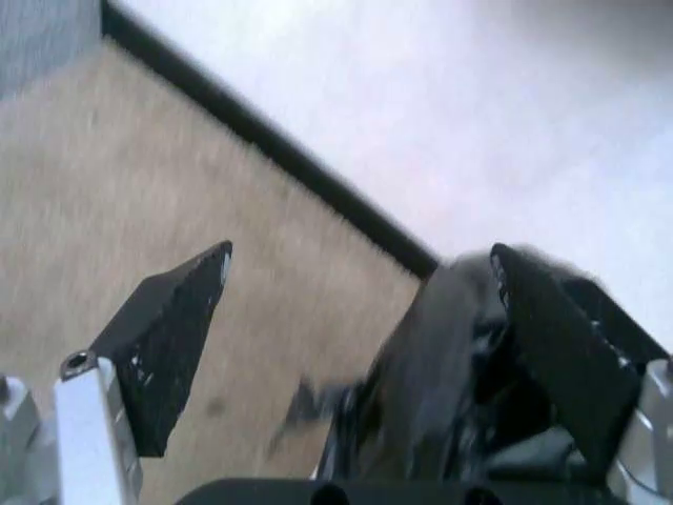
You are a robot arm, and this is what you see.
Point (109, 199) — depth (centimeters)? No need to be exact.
43cm
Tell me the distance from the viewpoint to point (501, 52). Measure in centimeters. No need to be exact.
40cm
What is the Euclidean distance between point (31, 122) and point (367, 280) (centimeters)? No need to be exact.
49cm
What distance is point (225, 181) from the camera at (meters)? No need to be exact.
0.52m
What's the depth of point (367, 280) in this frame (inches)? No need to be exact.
22in
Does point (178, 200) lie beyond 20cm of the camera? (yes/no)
yes
